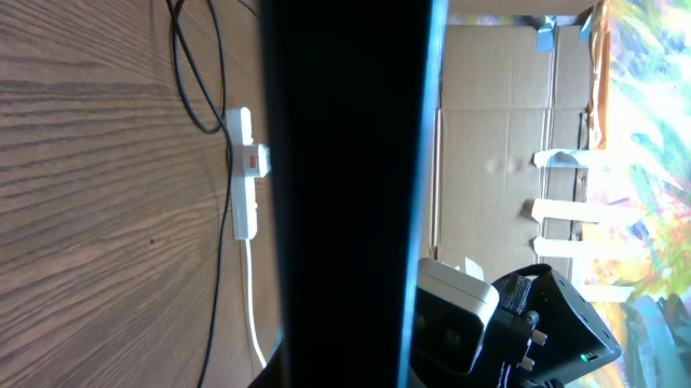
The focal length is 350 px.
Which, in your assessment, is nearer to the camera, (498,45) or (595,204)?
(498,45)

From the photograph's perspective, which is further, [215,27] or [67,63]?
[215,27]

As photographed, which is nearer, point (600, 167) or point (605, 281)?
point (600, 167)

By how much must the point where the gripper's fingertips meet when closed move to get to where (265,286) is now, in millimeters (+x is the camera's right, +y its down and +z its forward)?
(-174, 163, 659)

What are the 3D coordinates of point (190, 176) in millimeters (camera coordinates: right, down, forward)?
(-173, -21, 389)

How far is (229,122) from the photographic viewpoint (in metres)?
0.517

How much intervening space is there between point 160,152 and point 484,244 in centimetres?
90.9

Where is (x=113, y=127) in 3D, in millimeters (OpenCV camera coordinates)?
(-170, -49, 254)

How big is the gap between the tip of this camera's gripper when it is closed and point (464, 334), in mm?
92

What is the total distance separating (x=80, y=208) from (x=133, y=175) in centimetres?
6.3

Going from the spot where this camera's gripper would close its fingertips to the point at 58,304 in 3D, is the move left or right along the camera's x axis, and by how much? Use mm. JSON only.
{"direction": "left", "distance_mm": 165}

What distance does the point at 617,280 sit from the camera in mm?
1047

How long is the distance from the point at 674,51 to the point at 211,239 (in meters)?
1.239

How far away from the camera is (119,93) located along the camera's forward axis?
0.262 metres

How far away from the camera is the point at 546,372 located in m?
0.213

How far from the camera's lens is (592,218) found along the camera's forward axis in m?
1.006

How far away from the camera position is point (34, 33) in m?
0.189

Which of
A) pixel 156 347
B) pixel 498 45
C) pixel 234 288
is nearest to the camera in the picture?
pixel 156 347

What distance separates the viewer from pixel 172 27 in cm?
34.9

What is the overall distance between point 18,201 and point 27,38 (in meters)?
0.087

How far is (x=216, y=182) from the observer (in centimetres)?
47.2

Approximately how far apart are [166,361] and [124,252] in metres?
0.128

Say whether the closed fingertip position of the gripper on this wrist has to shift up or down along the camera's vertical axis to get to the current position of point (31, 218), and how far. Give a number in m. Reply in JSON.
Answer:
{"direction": "up", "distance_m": 0.021}

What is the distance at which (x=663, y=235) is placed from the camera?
3.369 feet

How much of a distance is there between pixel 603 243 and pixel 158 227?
116.9 cm

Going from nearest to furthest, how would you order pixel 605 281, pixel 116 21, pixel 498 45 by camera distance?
pixel 116 21 < pixel 498 45 < pixel 605 281

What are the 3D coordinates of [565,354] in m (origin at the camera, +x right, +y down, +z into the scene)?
(0.132, 0.096, 0.209)
